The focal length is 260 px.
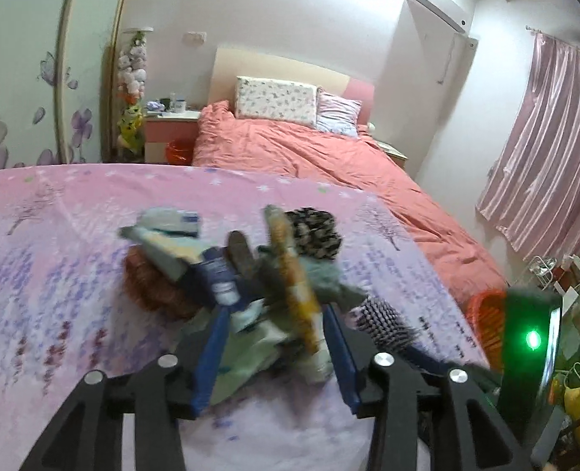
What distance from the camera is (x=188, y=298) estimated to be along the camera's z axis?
0.176 meters

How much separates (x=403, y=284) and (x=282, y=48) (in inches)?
86.69

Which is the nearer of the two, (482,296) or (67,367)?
(67,367)

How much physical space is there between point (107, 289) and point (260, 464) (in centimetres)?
19.3

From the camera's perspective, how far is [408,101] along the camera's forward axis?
234.4 cm

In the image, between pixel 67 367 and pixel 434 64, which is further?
pixel 434 64

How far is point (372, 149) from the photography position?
1966mm

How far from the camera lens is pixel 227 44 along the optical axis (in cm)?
163.6

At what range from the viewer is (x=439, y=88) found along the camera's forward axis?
228.9 centimetres

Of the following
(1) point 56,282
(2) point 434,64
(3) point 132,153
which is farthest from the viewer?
(2) point 434,64

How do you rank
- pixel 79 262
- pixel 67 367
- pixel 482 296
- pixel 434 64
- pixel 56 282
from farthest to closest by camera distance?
pixel 434 64, pixel 482 296, pixel 79 262, pixel 56 282, pixel 67 367

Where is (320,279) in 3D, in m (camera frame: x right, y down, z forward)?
(0.028, 0.040, 0.236)

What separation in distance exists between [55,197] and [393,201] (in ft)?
4.276

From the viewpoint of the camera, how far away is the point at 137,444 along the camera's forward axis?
0.122 ft

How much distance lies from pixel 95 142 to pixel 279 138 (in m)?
1.440

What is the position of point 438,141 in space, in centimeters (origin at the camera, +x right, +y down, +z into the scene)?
(182.2, -116.7, 264.9)

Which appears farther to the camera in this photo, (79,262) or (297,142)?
(297,142)

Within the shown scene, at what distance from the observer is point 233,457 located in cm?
11.9

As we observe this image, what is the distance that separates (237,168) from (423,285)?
3.027ft

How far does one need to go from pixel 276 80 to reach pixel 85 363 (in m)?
2.120

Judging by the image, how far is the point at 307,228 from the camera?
10.50 inches

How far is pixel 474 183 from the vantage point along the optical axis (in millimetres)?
2244

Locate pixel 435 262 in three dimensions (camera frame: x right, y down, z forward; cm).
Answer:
(55.0, 9.6, 86.8)
